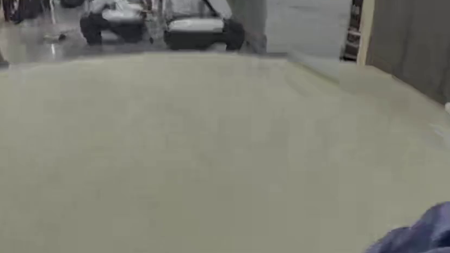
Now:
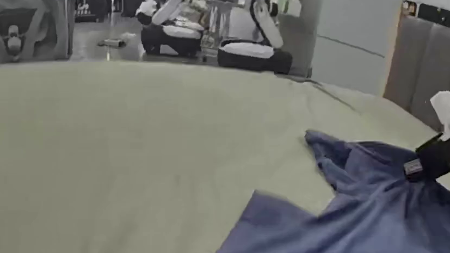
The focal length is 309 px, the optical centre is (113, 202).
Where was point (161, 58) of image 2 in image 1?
[102, 48]
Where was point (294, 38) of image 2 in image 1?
[242, 5]
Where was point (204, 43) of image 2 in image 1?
[149, 23]
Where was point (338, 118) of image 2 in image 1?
[344, 108]
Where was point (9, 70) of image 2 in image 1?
out of view
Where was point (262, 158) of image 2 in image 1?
[279, 232]
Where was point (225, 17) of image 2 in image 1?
out of view
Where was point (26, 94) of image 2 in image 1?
out of view
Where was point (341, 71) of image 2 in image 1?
[298, 36]
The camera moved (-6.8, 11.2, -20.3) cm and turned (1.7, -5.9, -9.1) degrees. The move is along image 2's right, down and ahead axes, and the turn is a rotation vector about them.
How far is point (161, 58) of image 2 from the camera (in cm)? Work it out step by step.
In image 1: (102, 48)
Lens distortion: too large to triangulate
Depth by eye ~ 322.3 cm
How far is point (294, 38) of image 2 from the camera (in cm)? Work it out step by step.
In image 1: (242, 5)
Lens distortion: too large to triangulate
Depth by eye ~ 272.2 cm
